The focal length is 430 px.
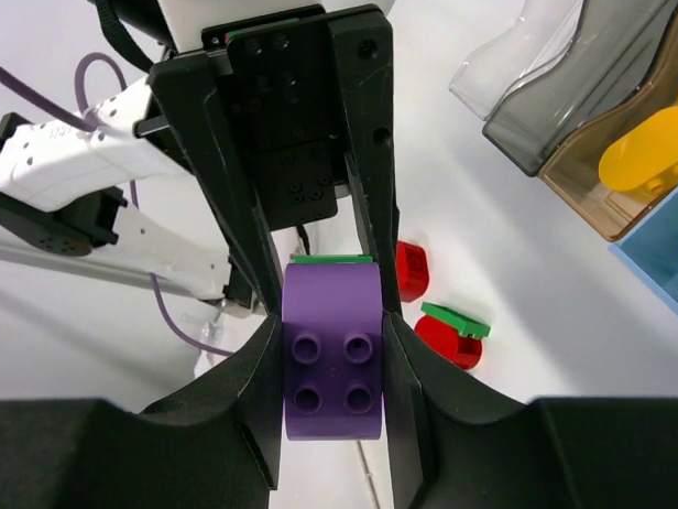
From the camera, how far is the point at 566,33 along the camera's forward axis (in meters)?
0.389

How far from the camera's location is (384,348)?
5.03 inches

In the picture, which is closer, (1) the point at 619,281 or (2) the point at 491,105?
(1) the point at 619,281

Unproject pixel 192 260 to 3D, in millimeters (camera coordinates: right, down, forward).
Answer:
(-197, 8, 580)

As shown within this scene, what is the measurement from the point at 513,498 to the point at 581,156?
31.2 cm

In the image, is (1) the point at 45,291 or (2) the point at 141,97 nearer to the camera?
(2) the point at 141,97

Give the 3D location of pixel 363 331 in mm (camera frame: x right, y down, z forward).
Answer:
(8, 24, 133)

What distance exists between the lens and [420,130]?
559 millimetres

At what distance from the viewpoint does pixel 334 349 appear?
13.3 centimetres

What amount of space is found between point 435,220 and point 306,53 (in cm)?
34.8

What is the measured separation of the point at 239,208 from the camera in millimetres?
172

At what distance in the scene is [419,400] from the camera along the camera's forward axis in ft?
0.254

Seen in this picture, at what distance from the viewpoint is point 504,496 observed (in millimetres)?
48

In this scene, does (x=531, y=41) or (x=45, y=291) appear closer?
(x=531, y=41)

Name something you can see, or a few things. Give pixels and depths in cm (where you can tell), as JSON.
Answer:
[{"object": "tan bin", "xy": [599, 199], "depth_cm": 32.5}, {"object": "clear bin", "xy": [500, 66]}, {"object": "yellow brick", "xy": [648, 159], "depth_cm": 26.9}, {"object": "purple brick", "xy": [332, 369], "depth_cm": 13.4}, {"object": "grey bin", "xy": [555, 111], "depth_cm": 37.0}, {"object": "blue bin", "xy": [659, 259], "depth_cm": 25.1}]

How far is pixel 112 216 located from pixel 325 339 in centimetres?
42.7

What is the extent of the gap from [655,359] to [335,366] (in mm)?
245

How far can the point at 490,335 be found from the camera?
38.7cm
